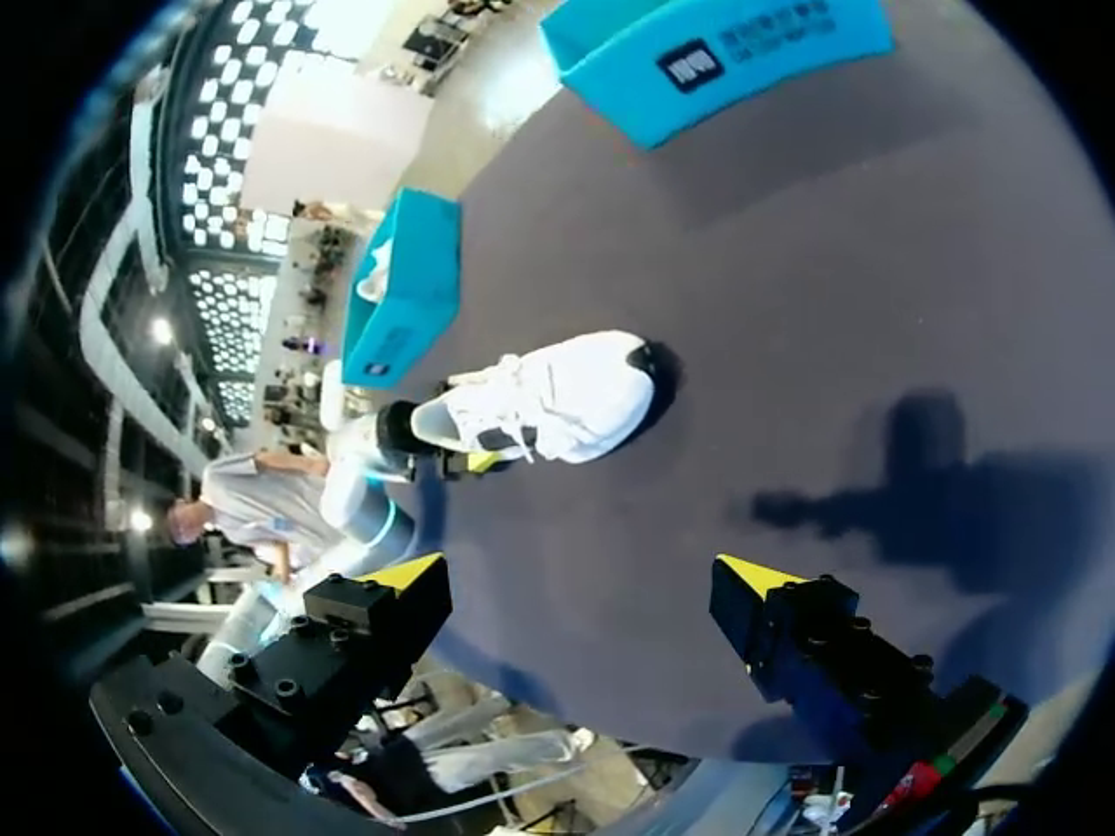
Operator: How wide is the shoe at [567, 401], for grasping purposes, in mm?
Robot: 97 millimetres.
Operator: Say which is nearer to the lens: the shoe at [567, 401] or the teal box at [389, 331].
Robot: The shoe.
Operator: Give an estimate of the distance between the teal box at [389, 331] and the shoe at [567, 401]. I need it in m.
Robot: 0.466 metres.
